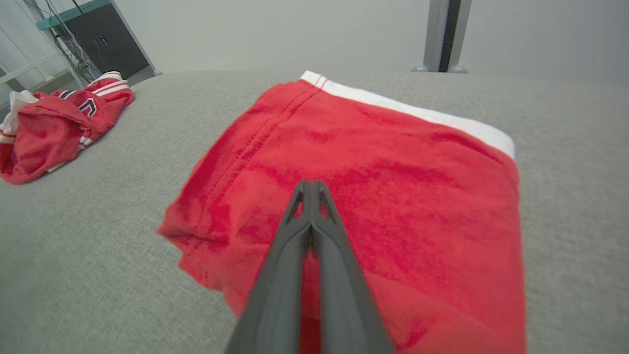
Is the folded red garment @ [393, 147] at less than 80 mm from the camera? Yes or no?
No

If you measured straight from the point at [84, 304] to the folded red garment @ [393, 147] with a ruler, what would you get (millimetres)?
209 mm

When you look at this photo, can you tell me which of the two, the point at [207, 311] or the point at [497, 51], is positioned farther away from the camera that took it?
The point at [497, 51]

